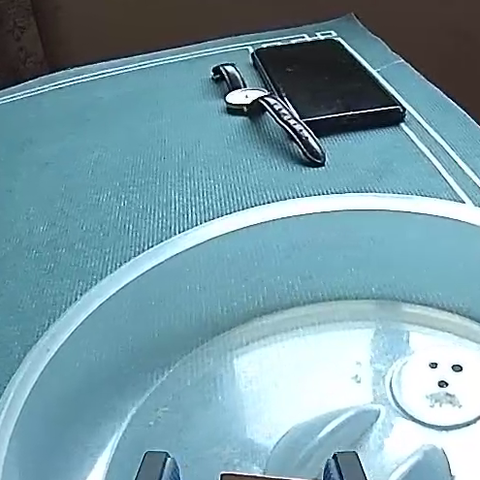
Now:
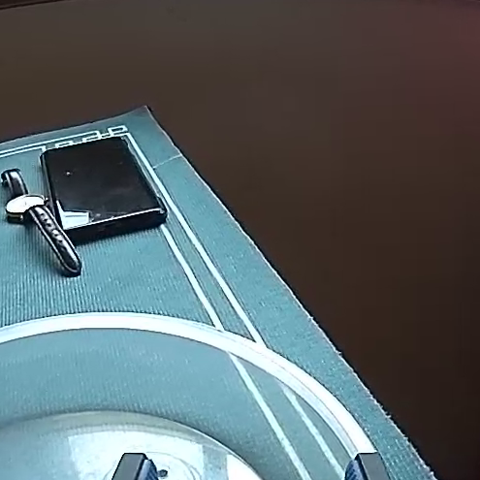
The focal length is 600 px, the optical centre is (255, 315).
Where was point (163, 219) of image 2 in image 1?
[402, 117]
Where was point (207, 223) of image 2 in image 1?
[448, 124]
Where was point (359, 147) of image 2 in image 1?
out of view
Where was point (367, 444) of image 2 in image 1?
out of view
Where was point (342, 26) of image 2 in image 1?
out of view
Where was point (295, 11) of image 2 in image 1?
out of view
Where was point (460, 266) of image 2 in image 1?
out of view
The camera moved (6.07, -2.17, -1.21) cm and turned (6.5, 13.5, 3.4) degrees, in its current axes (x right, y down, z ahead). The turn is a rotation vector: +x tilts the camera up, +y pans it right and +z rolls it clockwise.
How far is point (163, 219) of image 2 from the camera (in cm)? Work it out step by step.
In image 1: (402, 117)
Lens distortion: too large to triangulate
Depth ≈ 39.6 cm
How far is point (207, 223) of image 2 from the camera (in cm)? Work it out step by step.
In image 1: (448, 124)
Lens distortion: too large to triangulate
Depth ≈ 39.3 cm
